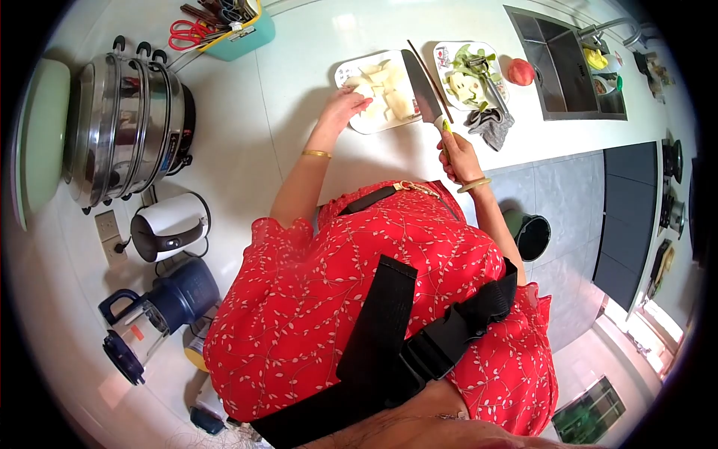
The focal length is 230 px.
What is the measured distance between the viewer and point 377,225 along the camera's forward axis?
0.21m

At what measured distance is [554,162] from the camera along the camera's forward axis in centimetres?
115.9

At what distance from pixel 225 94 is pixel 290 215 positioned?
0.48m

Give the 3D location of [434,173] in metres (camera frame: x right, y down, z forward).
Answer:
(0.198, -0.096, 0.566)

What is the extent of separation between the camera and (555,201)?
50.09 inches

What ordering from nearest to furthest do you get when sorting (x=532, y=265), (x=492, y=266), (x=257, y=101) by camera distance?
(x=492, y=266)
(x=257, y=101)
(x=532, y=265)

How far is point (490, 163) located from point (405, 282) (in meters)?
0.53

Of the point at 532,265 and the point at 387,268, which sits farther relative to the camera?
the point at 532,265

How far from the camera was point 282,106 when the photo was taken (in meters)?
0.53

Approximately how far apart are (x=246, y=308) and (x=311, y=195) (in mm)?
237

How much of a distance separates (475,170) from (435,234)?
0.659ft

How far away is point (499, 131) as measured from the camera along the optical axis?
48.2cm

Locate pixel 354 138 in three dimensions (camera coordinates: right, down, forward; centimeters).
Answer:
(-0.8, -17.8, 54.3)

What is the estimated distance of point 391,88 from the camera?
1.548 ft

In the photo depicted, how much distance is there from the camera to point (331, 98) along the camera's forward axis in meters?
0.40

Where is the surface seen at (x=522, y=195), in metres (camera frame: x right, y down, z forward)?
(1.103, -0.101, 1.251)

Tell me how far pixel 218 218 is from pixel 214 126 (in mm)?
279

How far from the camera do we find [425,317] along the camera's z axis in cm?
15.4

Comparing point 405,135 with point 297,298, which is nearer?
point 297,298

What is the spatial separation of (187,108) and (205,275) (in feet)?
1.81

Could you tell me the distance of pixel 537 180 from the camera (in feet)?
3.96

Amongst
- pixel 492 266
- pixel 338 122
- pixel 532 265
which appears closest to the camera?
pixel 492 266

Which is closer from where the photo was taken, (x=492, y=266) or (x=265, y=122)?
(x=492, y=266)
